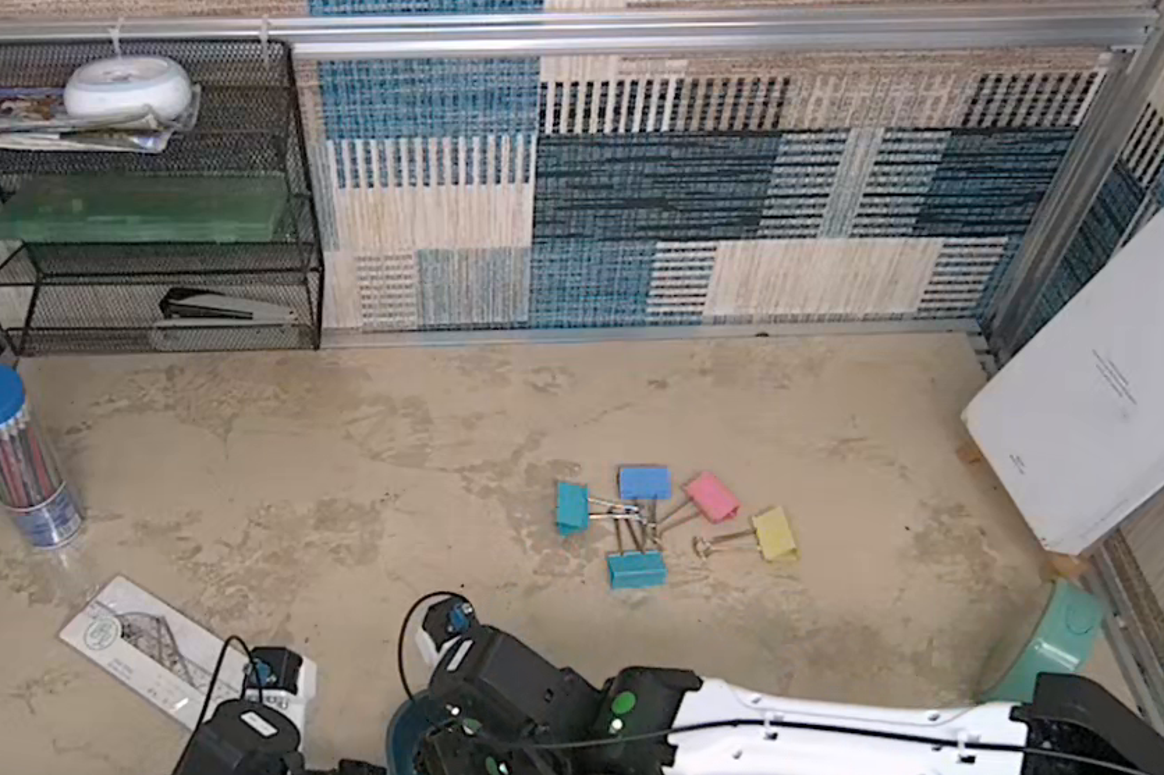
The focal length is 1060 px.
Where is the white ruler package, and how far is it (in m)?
(170, 654), 0.975 m
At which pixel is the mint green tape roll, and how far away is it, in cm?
(1072, 615), 84.9 cm
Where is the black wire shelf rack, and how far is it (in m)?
(124, 195), 1.086 m
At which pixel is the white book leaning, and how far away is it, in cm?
(1154, 362), 92.3 cm
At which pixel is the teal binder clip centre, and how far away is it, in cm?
(623, 572), 101.9 cm
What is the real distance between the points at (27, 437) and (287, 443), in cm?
28.5
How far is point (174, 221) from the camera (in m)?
0.954
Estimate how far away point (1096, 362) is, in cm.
93.2
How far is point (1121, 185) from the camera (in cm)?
104.8
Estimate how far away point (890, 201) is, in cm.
114.6
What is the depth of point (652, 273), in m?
1.217
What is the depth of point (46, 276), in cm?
118.4
